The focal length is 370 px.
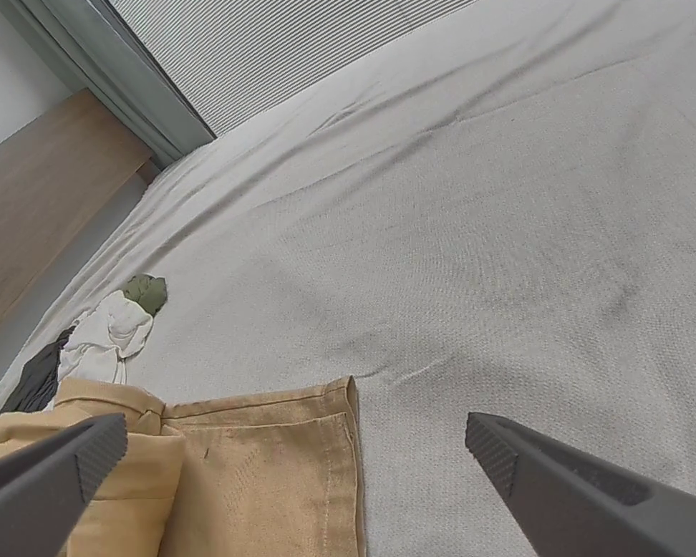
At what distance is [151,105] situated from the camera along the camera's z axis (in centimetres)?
112.2

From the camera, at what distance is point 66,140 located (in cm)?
98.7

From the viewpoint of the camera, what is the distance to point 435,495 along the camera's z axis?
18.2 centimetres

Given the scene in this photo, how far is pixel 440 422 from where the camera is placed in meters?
0.208

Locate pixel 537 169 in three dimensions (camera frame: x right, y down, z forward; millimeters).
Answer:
(166, -90, 298)

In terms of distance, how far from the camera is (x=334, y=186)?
1.534ft

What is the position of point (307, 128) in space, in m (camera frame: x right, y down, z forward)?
(-0.077, -0.298, 0.698)

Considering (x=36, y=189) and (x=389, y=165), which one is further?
(x=36, y=189)

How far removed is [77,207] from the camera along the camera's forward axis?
3.257 ft

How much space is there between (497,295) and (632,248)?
9.4cm

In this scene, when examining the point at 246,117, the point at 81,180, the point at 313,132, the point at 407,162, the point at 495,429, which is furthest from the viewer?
the point at 246,117

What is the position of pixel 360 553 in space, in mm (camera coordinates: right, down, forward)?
(10, 145, 175)

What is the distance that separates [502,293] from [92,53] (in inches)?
56.26

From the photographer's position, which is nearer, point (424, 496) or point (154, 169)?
point (424, 496)

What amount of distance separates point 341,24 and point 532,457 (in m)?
1.210

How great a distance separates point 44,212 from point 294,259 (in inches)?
39.59

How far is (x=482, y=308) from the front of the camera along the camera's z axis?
0.243 metres

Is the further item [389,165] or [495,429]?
[389,165]

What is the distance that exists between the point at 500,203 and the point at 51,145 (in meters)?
1.331

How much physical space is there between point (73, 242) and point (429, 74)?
113.4 cm

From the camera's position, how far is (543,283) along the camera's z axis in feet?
0.757

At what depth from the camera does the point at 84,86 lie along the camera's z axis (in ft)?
3.463

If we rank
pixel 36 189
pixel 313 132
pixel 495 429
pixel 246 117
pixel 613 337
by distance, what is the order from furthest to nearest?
1. pixel 246 117
2. pixel 36 189
3. pixel 313 132
4. pixel 613 337
5. pixel 495 429
